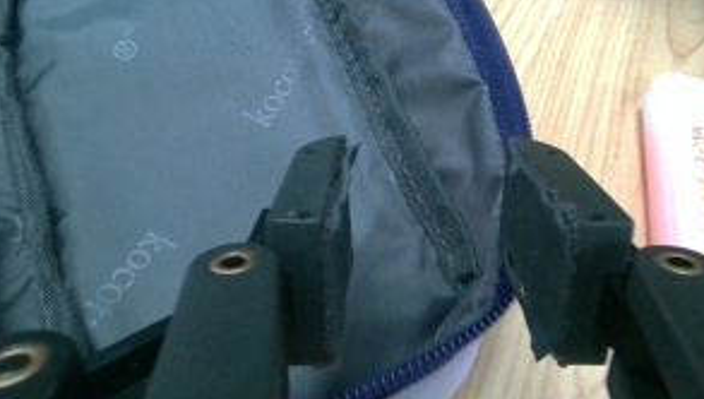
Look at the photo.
Along the camera's viewing axis, the blue zipper seen at (486, 70) is 0.137 metres out.
Of the surface at (246, 20) and the surface at (522, 260), the one nearer the lens is the surface at (522, 260).
The surface at (438, 37) sits 0.148 metres from the camera.
